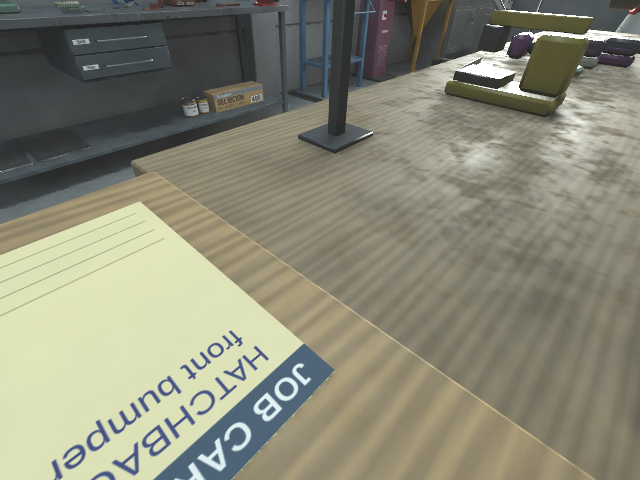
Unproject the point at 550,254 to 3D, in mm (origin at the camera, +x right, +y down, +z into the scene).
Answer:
(228, 14, 319)

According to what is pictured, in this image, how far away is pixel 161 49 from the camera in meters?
2.046

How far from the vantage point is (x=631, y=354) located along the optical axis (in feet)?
0.773

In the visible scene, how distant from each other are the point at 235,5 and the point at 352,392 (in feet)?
9.599

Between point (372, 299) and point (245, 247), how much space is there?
114 millimetres

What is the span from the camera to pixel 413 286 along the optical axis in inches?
11.07

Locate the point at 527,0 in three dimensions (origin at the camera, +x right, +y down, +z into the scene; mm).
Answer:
(4133, -4771, 6414)

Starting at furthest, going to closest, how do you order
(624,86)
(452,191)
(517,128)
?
(624,86) > (517,128) > (452,191)

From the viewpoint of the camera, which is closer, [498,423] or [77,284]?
[498,423]

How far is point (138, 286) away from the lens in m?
0.193

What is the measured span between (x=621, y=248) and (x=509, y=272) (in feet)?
0.454

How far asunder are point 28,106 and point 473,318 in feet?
9.894

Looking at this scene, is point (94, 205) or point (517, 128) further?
point (517, 128)

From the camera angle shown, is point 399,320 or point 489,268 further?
point 489,268

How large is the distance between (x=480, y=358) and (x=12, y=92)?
3016 mm

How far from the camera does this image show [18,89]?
83.29 inches

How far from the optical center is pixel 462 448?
132mm

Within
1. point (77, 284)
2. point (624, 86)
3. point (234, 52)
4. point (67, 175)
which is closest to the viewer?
point (77, 284)

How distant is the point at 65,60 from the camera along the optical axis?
1.876m

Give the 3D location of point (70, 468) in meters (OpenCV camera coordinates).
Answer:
(-0.095, 0.087, 0.122)

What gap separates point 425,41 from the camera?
5213 mm

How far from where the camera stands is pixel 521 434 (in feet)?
0.449

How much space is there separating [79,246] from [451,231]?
328mm
